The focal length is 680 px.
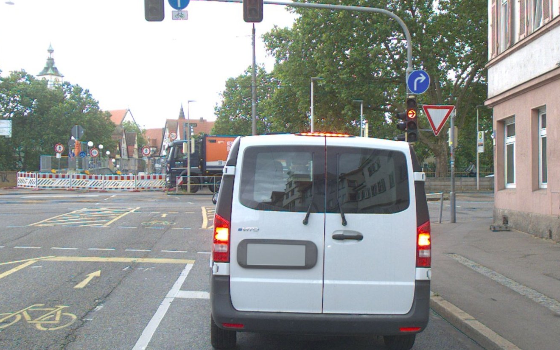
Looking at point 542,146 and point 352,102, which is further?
point 352,102

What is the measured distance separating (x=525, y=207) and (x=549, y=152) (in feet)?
6.95

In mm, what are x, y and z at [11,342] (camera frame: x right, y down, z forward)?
(-2481, 1471, 6331)

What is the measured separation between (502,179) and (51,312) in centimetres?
1440

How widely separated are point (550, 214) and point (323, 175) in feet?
36.6

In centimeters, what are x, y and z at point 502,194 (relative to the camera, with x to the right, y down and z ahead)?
(607, 50, 1856)

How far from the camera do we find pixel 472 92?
162ft

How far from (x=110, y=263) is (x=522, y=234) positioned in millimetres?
9797

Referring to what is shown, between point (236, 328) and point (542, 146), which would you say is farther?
point (542, 146)

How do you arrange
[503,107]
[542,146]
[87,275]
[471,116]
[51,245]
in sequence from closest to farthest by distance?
[87,275], [51,245], [542,146], [503,107], [471,116]

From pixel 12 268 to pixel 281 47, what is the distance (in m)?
35.9

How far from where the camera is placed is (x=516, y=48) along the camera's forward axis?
17088 mm

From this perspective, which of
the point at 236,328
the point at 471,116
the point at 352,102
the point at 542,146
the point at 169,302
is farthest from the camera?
the point at 471,116

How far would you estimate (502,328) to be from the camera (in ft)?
22.1

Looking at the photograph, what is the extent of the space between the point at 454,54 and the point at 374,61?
20.2 ft

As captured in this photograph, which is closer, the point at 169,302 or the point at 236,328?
the point at 236,328

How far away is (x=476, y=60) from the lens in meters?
50.0

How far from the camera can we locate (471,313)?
7.48 metres

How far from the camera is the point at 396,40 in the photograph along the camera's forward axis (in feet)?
170

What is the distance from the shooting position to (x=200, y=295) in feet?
29.1

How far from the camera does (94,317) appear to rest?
24.4 feet

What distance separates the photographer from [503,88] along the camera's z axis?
18303 millimetres

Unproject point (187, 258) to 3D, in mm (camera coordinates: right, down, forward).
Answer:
(-1652, 1429, 12294)
